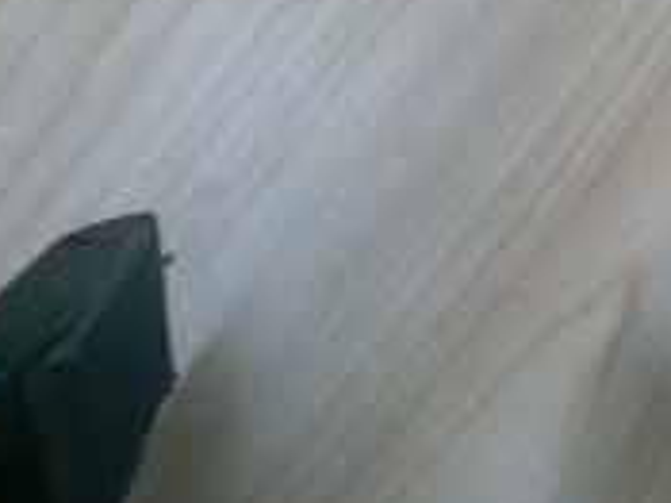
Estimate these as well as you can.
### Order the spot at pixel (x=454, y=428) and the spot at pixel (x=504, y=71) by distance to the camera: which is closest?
The spot at pixel (x=454, y=428) is closer to the camera.

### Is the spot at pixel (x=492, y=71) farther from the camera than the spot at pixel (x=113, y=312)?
Yes

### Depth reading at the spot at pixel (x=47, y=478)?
Its depth is about 6.7 cm.

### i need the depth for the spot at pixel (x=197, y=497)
Approximately 10.4 cm.

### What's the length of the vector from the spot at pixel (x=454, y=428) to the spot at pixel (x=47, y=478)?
Close to 5.5 cm.

